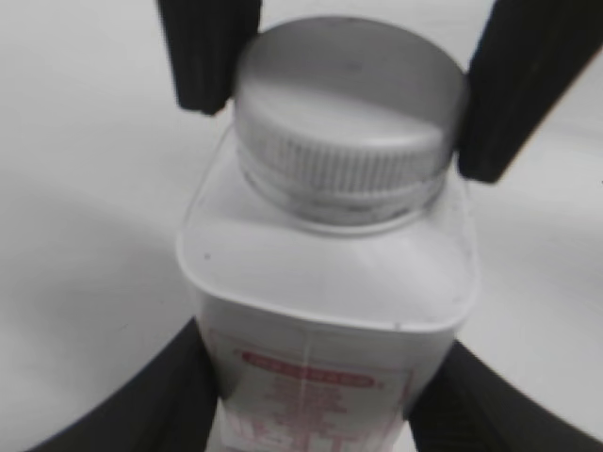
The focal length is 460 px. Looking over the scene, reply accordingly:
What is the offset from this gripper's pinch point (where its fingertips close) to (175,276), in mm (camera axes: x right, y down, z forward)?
(-51, -8, 55)

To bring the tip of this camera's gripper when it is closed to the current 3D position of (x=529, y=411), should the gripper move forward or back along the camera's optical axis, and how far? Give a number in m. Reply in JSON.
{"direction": "back", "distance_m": 0.044}

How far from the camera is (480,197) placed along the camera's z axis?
0.22m

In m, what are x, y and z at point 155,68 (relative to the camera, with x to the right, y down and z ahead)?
(-0.082, -0.079, 0.255)

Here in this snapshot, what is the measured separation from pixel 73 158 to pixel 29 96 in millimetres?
50

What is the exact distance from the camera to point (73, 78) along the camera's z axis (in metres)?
0.24

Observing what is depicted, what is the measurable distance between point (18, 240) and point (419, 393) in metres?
0.15

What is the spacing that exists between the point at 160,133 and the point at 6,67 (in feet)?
0.30

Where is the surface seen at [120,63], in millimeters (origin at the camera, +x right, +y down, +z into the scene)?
(-100, -81, 253)

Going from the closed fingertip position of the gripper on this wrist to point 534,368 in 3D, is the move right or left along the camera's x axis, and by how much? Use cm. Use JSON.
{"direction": "right", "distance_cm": 8.2}

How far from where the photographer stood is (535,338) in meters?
0.18

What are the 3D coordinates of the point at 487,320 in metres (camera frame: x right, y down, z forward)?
(0.071, 0.042, 0.182)

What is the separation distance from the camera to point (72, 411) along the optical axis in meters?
0.14

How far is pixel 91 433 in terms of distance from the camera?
70mm

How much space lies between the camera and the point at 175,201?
0.20 m

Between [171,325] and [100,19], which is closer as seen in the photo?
[171,325]

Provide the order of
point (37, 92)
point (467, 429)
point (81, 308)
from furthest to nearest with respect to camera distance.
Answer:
point (37, 92), point (81, 308), point (467, 429)

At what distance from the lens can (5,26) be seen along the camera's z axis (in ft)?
0.85

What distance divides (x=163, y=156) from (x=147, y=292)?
0.235 ft

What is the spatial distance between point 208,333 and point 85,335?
3.43 inches

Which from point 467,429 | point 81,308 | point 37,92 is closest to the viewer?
point 467,429

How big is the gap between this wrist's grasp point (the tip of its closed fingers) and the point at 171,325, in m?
0.07

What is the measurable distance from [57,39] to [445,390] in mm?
269

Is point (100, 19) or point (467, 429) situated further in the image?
point (100, 19)

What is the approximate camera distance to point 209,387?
0.10 m

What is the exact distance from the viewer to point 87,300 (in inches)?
6.45
